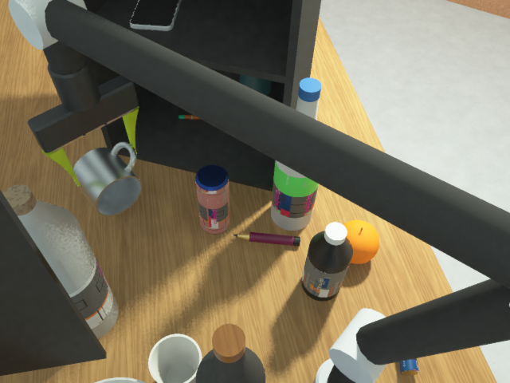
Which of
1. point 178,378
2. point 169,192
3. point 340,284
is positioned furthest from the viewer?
point 169,192

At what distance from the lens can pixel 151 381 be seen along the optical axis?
0.689 meters

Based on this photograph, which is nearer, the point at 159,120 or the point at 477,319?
the point at 477,319

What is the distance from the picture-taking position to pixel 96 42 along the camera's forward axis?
1.569ft

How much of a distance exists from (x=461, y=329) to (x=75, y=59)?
514 mm

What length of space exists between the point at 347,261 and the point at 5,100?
2.695ft

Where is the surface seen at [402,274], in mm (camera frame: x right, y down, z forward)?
(251, 140, 806)

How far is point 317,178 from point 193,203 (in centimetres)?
54.6

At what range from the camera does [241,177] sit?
2.986ft

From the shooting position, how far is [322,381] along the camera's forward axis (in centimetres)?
66.2

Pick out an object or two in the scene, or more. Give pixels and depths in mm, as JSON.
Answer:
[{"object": "cup", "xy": [174, 360], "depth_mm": 692}, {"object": "bottle", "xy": [327, 262], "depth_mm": 682}]

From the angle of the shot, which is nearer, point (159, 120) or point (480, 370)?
point (480, 370)

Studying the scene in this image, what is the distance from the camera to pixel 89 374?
2.274 feet

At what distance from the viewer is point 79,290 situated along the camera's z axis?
0.609 m

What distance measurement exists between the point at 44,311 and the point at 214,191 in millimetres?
318

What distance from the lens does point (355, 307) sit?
76.7 centimetres

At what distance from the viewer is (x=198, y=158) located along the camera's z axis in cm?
93.7

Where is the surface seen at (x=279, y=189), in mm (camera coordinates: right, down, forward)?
(40, -3, 781)
